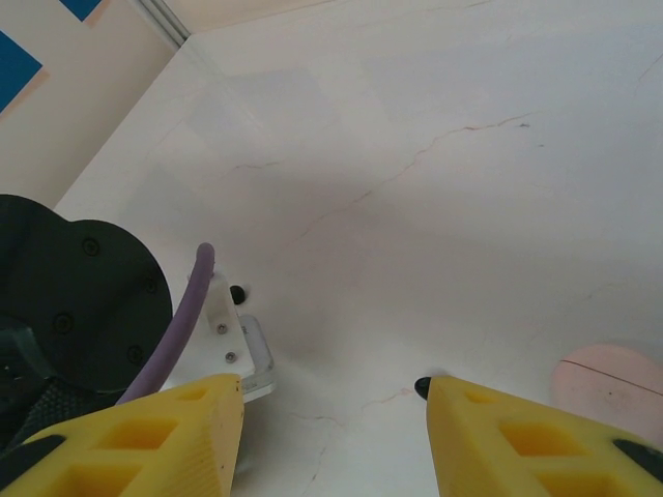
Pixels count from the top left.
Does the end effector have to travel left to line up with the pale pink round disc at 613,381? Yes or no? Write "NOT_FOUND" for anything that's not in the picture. no
